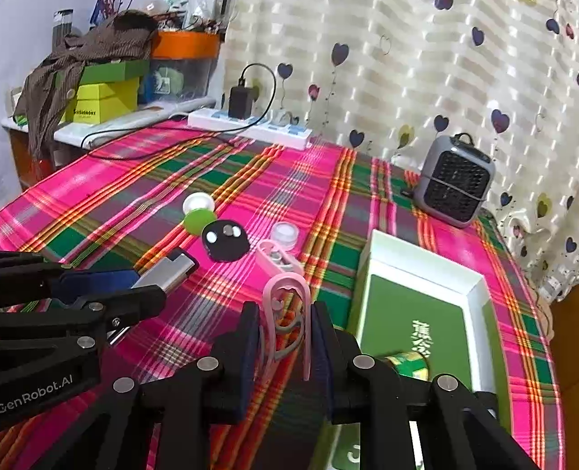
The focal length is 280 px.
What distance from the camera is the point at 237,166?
40.3 centimetres

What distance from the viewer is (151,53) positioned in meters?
0.566

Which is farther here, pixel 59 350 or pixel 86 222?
pixel 86 222

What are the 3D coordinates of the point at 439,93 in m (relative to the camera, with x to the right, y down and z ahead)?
(0.371, -0.349, 0.549)

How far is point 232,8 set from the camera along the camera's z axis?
1.864 feet

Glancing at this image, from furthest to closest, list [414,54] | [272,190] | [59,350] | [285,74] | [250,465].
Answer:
[285,74]
[414,54]
[272,190]
[250,465]
[59,350]

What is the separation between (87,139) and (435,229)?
0.623 meters

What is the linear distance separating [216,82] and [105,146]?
0.508 m

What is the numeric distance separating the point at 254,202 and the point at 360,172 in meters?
0.244

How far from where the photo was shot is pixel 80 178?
31.1cm

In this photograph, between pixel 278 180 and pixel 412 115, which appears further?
pixel 412 115

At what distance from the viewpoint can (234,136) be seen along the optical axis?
51.5 centimetres

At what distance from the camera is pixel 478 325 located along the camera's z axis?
229 millimetres

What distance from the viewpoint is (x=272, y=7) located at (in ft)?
1.814

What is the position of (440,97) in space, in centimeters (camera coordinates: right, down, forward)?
(37.5, -34.1, 55.3)

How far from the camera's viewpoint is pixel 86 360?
0.065m

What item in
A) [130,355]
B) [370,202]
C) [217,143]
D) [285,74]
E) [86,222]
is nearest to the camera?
[130,355]

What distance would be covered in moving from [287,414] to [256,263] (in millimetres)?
140

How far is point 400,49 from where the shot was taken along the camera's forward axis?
54.3 centimetres

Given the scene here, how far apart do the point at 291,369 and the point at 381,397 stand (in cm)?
13.1

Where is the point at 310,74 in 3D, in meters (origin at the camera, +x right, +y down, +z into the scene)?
(0.061, -0.442, 0.675)

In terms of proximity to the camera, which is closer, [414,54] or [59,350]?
[59,350]

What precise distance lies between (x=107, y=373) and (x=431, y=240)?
39.7 centimetres
